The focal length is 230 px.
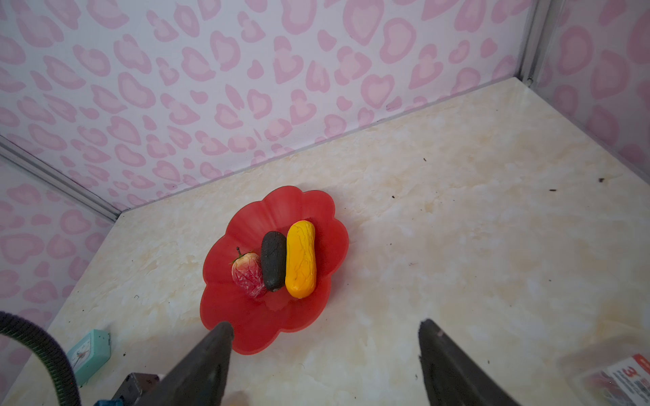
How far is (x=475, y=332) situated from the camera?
254mm

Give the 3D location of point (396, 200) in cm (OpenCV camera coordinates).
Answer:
(12.6, -0.3, 38.9)

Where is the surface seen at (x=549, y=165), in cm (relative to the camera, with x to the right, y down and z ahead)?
(33.1, -5.1, 33.2)

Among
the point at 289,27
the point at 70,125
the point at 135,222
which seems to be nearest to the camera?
the point at 289,27

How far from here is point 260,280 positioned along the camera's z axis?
1.187ft

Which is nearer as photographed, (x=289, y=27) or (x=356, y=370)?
(x=356, y=370)

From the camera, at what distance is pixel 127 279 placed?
0.526m

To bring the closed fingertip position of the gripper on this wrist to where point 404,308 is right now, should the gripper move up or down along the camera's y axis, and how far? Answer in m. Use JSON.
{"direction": "down", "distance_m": 0.077}

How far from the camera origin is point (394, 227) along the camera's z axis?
0.362 meters

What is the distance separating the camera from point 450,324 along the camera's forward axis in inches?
10.48

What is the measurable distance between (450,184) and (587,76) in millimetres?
288

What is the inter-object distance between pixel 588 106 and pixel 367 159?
1.236 ft

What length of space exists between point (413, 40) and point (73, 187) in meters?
0.978

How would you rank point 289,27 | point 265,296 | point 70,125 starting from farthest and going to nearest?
point 70,125 > point 289,27 > point 265,296

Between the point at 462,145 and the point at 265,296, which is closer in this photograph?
the point at 265,296

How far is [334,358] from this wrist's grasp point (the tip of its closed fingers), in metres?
0.236

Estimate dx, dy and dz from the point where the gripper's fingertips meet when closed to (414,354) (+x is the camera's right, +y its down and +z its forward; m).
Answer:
(0.106, 0.113, 0.168)

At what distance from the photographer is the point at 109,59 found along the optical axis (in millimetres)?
455

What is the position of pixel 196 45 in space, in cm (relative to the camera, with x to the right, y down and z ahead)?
(-24.6, -28.6, 44.3)

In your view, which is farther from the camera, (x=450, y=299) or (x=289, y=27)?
(x=289, y=27)

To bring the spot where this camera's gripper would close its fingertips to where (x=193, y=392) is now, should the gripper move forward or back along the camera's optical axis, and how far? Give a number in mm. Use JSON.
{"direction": "back", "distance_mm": 26}

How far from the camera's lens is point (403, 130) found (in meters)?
0.485

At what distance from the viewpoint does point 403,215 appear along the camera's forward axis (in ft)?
1.211

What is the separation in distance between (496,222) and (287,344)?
330mm

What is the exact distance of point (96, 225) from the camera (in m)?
0.729

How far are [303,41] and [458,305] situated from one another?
0.485 meters

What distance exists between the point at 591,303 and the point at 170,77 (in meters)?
0.735
